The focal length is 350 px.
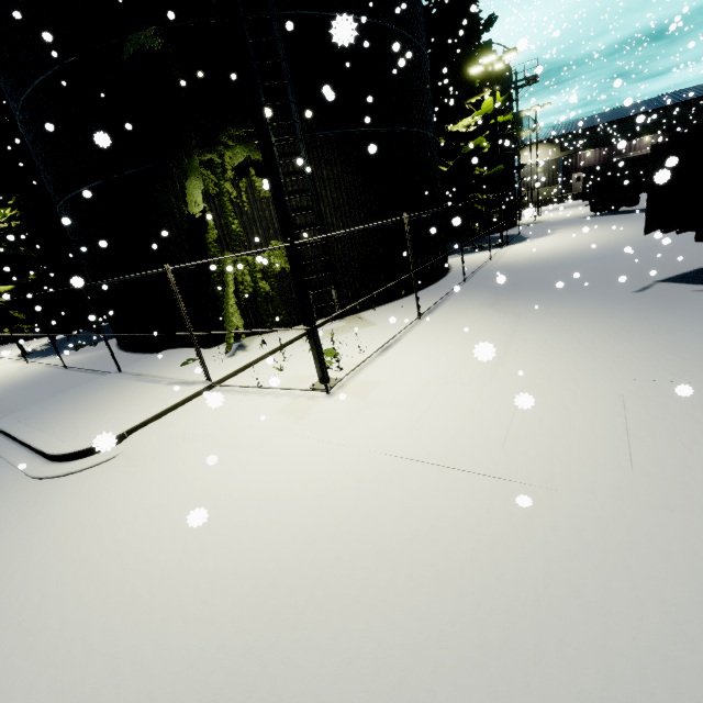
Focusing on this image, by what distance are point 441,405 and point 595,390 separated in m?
2.48

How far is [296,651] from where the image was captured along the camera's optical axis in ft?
9.86

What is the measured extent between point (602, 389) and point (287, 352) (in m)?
7.78

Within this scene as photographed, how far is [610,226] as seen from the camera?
21.6 meters

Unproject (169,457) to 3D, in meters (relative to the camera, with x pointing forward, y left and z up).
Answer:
(6.45, 3.34, -1.94)

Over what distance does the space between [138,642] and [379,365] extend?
6076 mm

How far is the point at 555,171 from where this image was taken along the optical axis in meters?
49.7

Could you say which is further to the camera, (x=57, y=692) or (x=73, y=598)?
(x=73, y=598)

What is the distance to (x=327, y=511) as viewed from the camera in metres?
4.45

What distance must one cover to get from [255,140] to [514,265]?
12207 mm

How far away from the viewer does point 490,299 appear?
11797 millimetres

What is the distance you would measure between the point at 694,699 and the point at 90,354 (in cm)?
2008

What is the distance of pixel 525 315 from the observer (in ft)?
32.0

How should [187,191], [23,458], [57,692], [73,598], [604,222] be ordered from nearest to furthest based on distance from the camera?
[57,692] → [73,598] → [23,458] → [187,191] → [604,222]

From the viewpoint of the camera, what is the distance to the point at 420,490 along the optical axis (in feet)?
14.6

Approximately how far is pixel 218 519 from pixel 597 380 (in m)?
6.37

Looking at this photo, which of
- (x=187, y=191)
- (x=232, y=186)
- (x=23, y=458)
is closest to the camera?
(x=23, y=458)

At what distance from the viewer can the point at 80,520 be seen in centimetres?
528

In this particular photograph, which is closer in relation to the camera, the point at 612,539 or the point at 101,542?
the point at 612,539

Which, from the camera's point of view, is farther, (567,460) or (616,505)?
(567,460)

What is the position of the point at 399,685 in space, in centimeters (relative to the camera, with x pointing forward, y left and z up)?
(265, -36, -252)

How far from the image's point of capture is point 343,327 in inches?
467

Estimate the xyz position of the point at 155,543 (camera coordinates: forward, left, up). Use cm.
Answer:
(453, 253, -247)
